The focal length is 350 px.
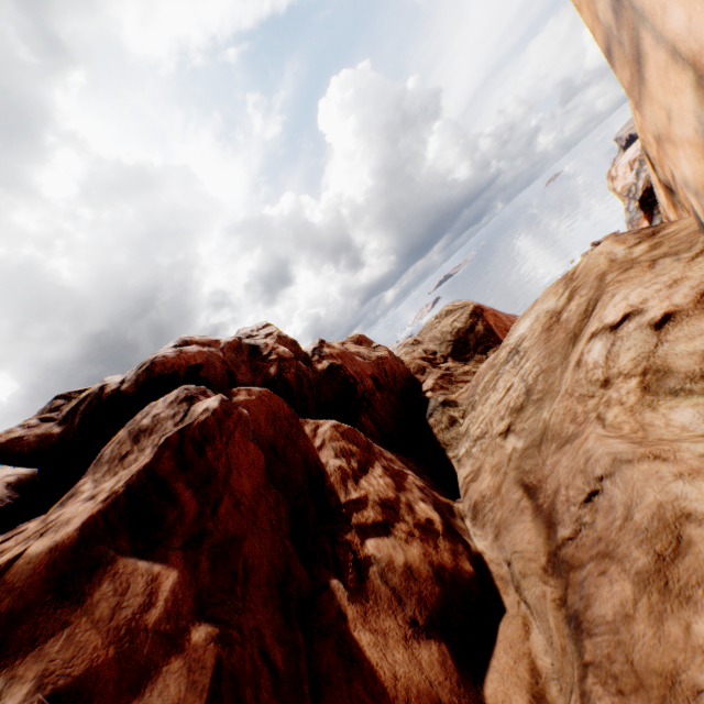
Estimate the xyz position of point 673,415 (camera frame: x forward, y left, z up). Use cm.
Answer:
(591, -540, -106)

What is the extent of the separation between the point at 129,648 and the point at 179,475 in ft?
10.5

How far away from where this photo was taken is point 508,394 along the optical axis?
1179 cm

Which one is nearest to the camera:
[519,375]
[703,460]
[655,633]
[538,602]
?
[655,633]

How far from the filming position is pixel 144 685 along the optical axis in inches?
157

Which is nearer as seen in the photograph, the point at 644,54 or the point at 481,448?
the point at 644,54

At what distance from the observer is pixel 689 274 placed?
282 inches

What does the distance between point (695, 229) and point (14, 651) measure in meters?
13.6

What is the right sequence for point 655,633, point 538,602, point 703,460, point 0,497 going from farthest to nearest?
point 0,497 → point 538,602 → point 703,460 → point 655,633

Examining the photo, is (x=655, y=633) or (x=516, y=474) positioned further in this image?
(x=516, y=474)

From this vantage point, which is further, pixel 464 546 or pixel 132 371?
pixel 132 371

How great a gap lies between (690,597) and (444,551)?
496 centimetres

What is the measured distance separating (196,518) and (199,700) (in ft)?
9.85

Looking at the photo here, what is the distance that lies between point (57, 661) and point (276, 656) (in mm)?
2976

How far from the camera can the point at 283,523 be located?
8.20 meters

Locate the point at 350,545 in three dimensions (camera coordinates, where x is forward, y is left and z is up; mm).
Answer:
(8242, 39, -4520)

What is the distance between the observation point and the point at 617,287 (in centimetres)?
843

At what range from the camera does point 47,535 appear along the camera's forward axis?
16.7 ft

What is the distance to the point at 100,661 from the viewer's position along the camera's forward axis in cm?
400

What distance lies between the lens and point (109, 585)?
4809 millimetres

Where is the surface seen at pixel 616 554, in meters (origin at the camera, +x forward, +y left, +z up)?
(5.10, -3.83, -2.94)

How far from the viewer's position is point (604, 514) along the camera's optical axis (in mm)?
5848

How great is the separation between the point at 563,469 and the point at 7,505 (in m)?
11.6
